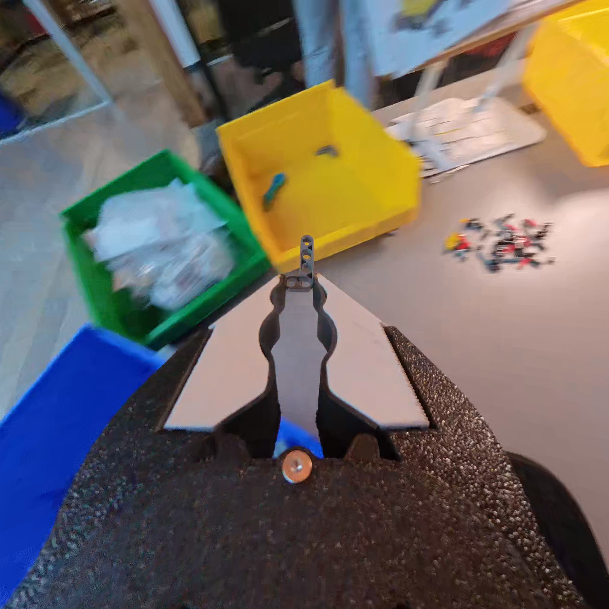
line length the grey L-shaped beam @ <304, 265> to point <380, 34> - 327 mm.
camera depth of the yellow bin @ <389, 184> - 373 mm.
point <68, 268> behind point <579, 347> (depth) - 1407 mm.
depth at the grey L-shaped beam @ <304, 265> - 142 mm.
